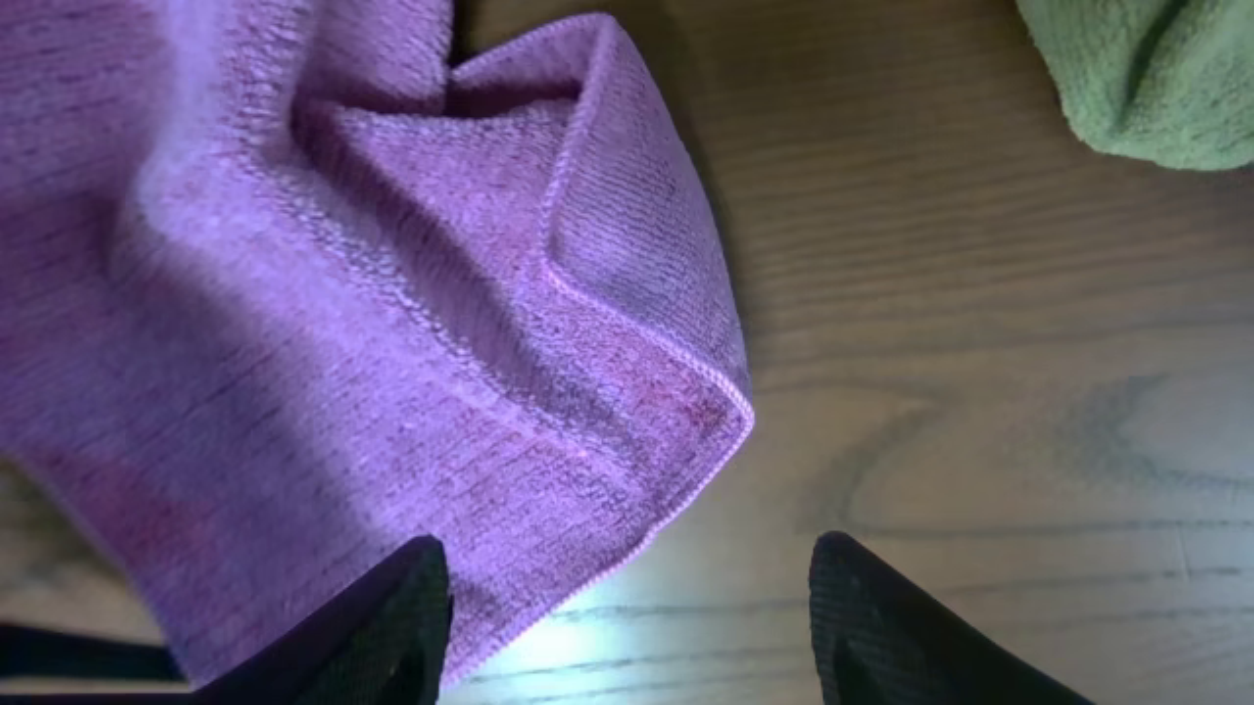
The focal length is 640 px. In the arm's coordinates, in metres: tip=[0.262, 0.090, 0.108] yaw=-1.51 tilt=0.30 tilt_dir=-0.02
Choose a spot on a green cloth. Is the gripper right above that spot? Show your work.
Green cloth: at (1147, 57)
Where the gripper would land: (614, 411)
Gap right in the image ≈ 0.149 m
Gap up in the image ≈ 0.105 m
Image right, in the arm's axes = (cos(yaw), sin(yaw)) = (cos(-1.51), sin(-1.51)) = (0.061, -0.998)
Image up, in the arm's axes = (-sin(yaw), cos(yaw)) = (0.998, 0.061)
Move = gap right · image right + gap up · image up = 0.149 · (0.061, -0.998) + 0.105 · (0.998, 0.061) = (0.114, -0.142) m
New position = tip + move = (0.262, 0.090) + (0.114, -0.142) = (0.376, -0.052) m
Distance to move = √(0.114² + (-0.142)²) = 0.182 m
Lined up (within 0.02 m)? 0.182 ≥ 0.02, so no
